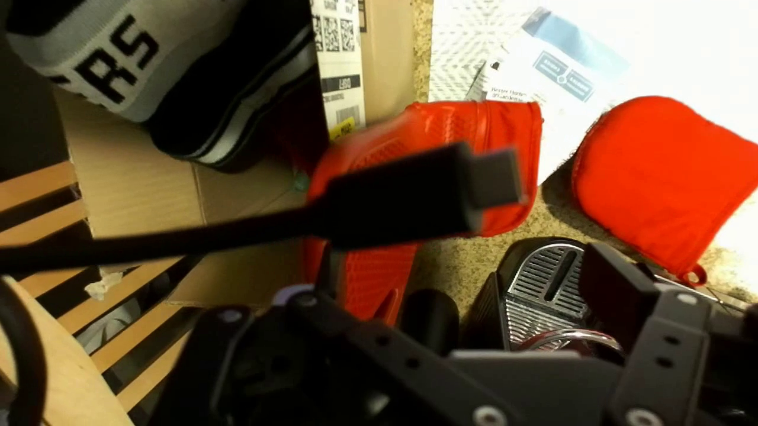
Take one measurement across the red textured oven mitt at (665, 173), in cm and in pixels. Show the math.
Real size ≈ 13.5 cm
Endpoints: (626, 243), (698, 115)
Size in the image = √((698 - 626)² + (243 - 115)²) = 147 px
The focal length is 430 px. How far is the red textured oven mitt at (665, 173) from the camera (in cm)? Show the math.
Depth = focal length × real size / size in the image = 430 × 13.5 / 147 = 39.5 cm
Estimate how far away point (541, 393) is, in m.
0.09
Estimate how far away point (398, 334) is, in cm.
9.4
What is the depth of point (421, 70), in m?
0.47
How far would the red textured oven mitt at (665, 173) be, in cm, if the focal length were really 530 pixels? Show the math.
Depth = focal length × real size / size in the image = 530 × 13.5 / 147 = 48.7 cm
